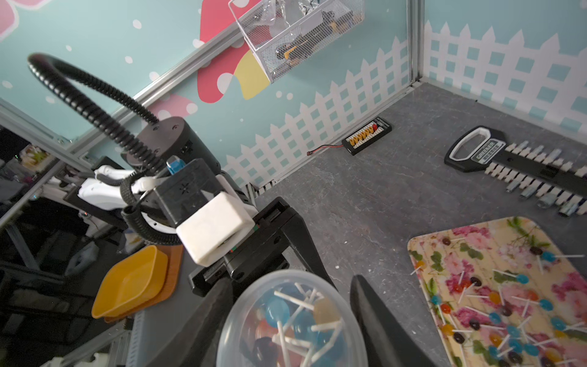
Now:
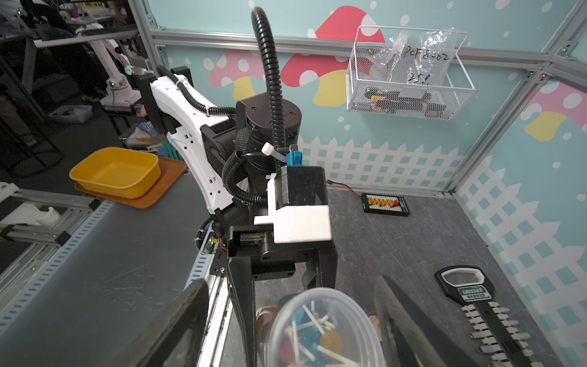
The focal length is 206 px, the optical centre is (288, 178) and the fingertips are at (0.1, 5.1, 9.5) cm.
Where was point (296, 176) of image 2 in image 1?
[170, 190]
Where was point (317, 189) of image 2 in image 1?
[201, 185]
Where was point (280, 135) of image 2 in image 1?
[152, 162]
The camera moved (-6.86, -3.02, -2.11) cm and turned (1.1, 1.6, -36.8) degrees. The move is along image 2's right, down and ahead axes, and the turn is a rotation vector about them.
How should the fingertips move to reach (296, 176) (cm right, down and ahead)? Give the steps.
Same point in image 1: (170, 190)
Lens distortion: small
Corrected for the turn = (170, 190) rotated by (-1.1, -1.6, 36.8) degrees = (178, 118)
Shift in x = 178 − 296 = -118 px
Pixels from centre = 178 − 288 = -110 px
Depth = (focal length × move right − pixels from centre × move ahead) / shift = (206 × (-6.86) − (-110) × (-2.11)) / (-118) = (-1413.16 − 232.1) / (-118) = -1645.26 / (-118) = 13.9 cm
Right of the camera = (x − centre x) × depth / focal length = (296 − 288) × 13.9 / 206 = 0.5 cm
Down from the camera = (y − centre y) × depth / focal length = (176 − 178) × 13.9 / 206 = -0.1 cm
Offset = (right, down, depth) − fingertips = (0.5, -0.1, 13.9) − (0.1, 5.1, 9.5) = (0.4, -5.2, 4.4) cm
Would closing now pinch that exact spot? no
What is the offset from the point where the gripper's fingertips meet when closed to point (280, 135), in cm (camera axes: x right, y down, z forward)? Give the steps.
Same point in image 1: (152, 162)
Lens distortion: small
Corrected for the turn = (152, 162) rotated by (-1.1, -1.6, 36.8) degrees = (181, 85)
Shift in x = 181 − 280 = -99 px
Pixels from centre = 181 − 288 = -107 px
Depth = (focal length × move right − pixels from centre × move ahead) / shift = (206 × (-6.86) − (-107) × (-2.11)) / (-99) = (-1413.16 − 225.77) / (-99) = -1638.93 / (-99) = 16.6 cm
Right of the camera ≈ -0.7 cm
Down from the camera ≈ -3.2 cm
Offset = (right, down, depth) − fingertips = (-0.7, -3.2, 16.6) − (0.1, 5.1, 9.5) = (-0.8, -8.3, 7.1) cm
Would closing now pinch that exact spot? no
